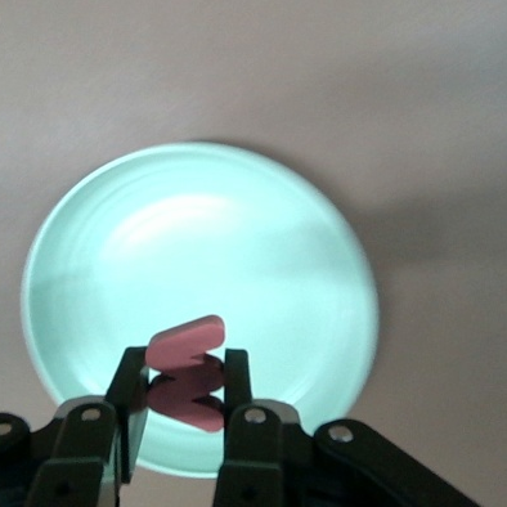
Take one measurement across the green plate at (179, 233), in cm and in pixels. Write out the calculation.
True size: about 19.5 cm
Edge pixels: (27, 260), (376, 301)
Apparent size = sqrt((376 - 27)^2 + (301 - 260)^2) = 351 px
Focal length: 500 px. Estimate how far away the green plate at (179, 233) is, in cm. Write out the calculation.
Depth = focal length * true size / apparent size = 500 * 19.5 / 351 = 27.8 cm
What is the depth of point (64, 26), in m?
0.286
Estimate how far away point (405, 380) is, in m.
0.299
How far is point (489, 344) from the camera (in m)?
0.289
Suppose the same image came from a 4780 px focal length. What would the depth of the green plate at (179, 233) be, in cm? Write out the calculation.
Depth = focal length * true size / apparent size = 4780 * 19.5 / 351 = 265.6 cm
